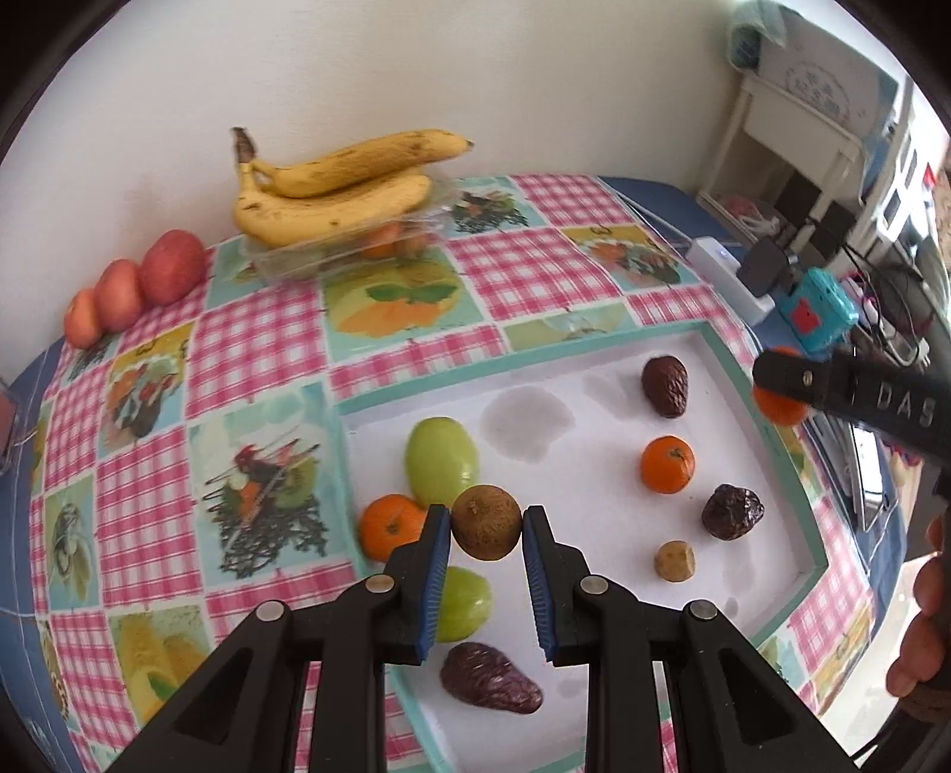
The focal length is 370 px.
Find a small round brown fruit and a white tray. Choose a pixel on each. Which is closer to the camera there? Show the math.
Small round brown fruit: pixel (487, 516), depth ~ 11.1 cm
White tray: pixel (599, 505), depth ~ 20.6 cm
Compare the depths: 11.1 < 20.6
Answer: small round brown fruit
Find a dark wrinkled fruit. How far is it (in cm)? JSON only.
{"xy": [476, 675], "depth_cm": 13.6}
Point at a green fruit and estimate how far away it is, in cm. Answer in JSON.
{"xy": [467, 594], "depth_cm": 15.2}
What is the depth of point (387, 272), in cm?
28.5
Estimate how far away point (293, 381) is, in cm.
22.7
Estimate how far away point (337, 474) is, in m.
0.175
